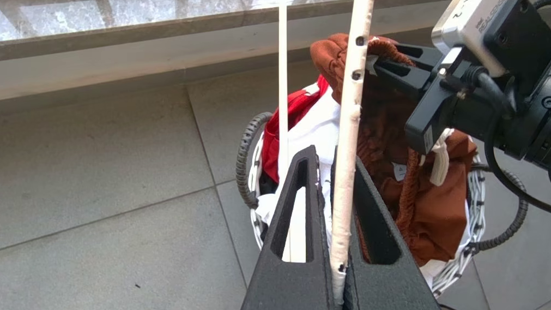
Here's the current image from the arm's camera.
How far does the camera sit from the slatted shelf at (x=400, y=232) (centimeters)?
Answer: Can't see any slatted shelf
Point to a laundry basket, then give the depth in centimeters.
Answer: (x=476, y=200), 54.9 cm
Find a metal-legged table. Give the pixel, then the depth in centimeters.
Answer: Not in this picture
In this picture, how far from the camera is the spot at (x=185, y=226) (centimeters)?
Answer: Approx. 75.9 cm
